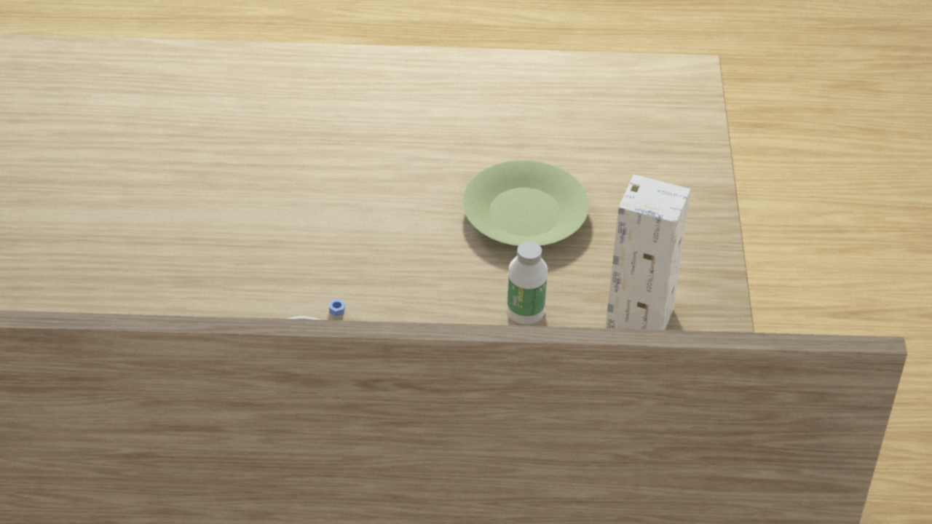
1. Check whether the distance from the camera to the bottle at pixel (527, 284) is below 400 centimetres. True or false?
True.
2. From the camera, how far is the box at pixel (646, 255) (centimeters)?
225 centimetres.
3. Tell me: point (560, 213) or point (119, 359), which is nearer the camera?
Point (119, 359).
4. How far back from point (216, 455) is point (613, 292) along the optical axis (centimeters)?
60 centimetres.
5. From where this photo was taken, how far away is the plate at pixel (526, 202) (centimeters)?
252 centimetres.
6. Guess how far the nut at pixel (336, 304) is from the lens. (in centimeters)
237 centimetres.
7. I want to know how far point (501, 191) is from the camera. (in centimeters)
253 centimetres.
